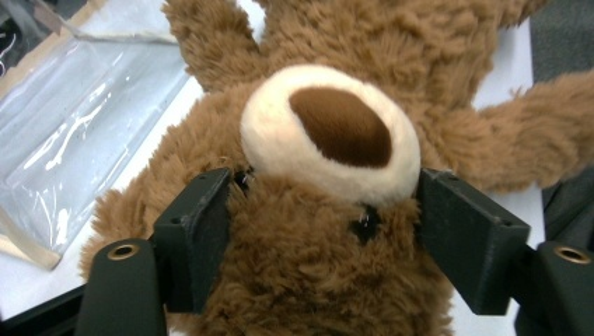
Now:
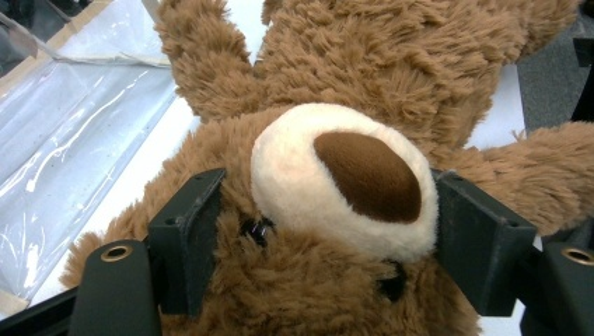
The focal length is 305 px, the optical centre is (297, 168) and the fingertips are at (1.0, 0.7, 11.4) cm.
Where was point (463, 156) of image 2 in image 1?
[459, 115]
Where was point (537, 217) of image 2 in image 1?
[536, 169]
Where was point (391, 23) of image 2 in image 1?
out of view
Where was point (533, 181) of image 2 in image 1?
[530, 132]
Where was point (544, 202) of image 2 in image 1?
[542, 152]
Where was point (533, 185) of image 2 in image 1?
[530, 136]
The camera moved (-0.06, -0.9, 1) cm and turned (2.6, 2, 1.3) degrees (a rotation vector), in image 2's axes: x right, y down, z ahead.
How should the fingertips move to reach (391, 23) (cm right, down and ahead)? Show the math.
Match in image 1: out of view, so can't triangulate
Estimated depth ≈ 13.8 cm
Right of the camera = (x − centre x) × depth ÷ focal length = (391 − 297) × 13.8 ÷ 305 = 4.3 cm
Down from the camera = (y − centre y) × depth ÷ focal length = (23 − 168) × 13.8 ÷ 305 = -6.6 cm
Offset = (right, down, depth) − fingertips = (4.3, -6.6, 13.8) − (1.0, 0.7, 11.4) = (3.3, -7.3, 2.4) cm
If I closed now, would that point be between the fingertips? no
